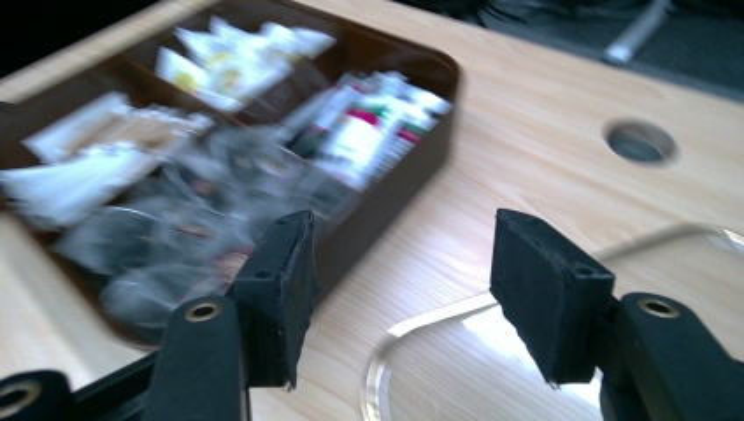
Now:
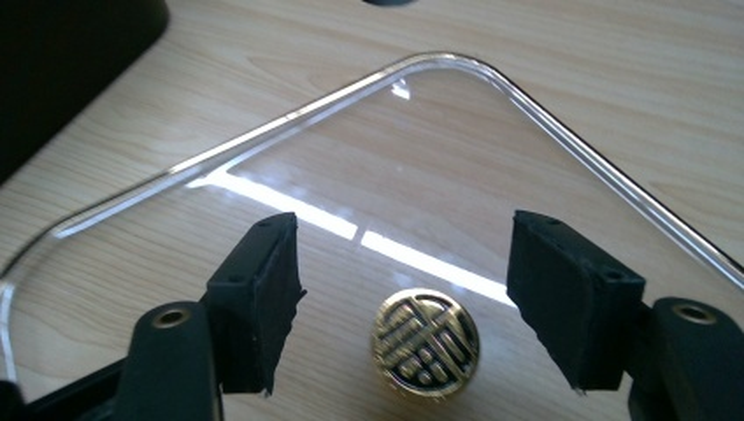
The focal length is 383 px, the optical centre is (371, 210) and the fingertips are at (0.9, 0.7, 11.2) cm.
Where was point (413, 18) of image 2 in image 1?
[669, 180]
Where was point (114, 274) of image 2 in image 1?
[443, 377]
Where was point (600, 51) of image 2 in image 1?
out of view
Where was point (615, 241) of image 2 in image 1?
out of view
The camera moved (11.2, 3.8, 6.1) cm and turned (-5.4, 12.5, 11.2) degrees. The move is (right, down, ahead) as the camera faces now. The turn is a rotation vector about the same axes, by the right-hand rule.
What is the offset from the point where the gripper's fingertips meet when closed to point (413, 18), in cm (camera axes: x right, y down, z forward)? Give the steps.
Match in image 1: (669, 180)
Lens distortion: small
Without the rotation = (669, 180) rotated by (5.4, -12.5, -11.2) degrees = (544, 106)
Disparity in x = 544 - 413 = 131 px
Pixels from centre = 544 - 371 = 173 px
Depth = (focal length * move right - pixels from centre * move ahead) / disparity = (383 * 11.2 - 173 * 6.1) / 131 = (4289.6 - 1055.3) / 131 = 3234.3 / 131 = 24.7 cm
Right of the camera = (x - centre x) * depth / focal length = (413 - 371) * 24.7 / 383 = 2.7 cm
Down from the camera = (y - centre y) * depth / focal length = (18 - 210) * 24.7 / 383 = -12.4 cm
Offset = (right, down, depth) - fingertips = (2.7, -12.4, 24.7) - (0.9, 0.7, 11.2) = (1.8, -13.1, 13.5) cm
Is that point where the fingertips would close? no
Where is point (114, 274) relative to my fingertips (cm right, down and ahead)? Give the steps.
Match in image 1: (443, 377)
Lens distortion: small
Without the rotation = (443, 377) rotated by (5.4, -12.5, -11.2) degrees = (384, 324)
Disparity in x = 384 - 114 = 270 px
Pixels from centre = 384 - 371 = 13 px
Depth = (focal length * move right - pixels from centre * move ahead) / disparity = (383 * 11.2 - 13 * 6.1) / 270 = (4289.6 - 79.3) / 270 = 4210.3 / 270 = 15.6 cm
Right of the camera ≈ -10.6 cm
Down from the camera ≈ 2.7 cm
Offset = (right, down, depth) - fingertips = (-10.6, 2.7, 15.6) - (0.9, 0.7, 11.2) = (-11.5, 2.0, 4.4) cm
Is that point where the fingertips would close? no
